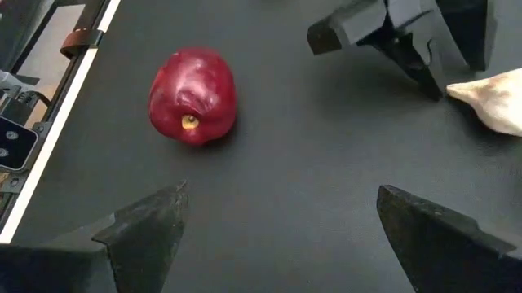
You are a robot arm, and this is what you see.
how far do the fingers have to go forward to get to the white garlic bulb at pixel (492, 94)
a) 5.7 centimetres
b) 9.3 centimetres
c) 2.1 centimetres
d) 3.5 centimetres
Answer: b
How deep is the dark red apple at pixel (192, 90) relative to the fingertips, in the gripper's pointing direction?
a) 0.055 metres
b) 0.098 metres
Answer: b
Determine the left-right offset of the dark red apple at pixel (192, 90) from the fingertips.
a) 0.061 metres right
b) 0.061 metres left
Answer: b
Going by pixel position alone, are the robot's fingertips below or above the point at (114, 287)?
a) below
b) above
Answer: b
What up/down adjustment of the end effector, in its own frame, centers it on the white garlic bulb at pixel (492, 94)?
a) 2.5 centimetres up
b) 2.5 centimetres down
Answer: a
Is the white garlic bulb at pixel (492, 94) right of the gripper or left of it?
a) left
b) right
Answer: b
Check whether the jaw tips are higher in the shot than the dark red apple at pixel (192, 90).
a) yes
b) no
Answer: b
